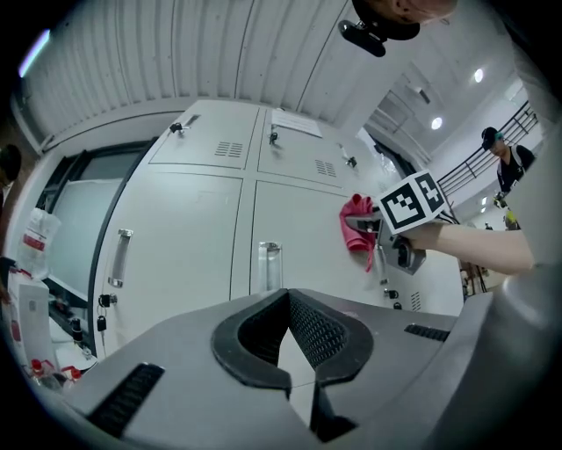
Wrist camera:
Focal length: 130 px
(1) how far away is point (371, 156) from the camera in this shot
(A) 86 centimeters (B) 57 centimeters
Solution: B
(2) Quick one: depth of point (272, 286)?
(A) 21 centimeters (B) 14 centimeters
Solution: A
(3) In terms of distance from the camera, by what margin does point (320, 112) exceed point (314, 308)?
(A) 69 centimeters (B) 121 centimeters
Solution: B
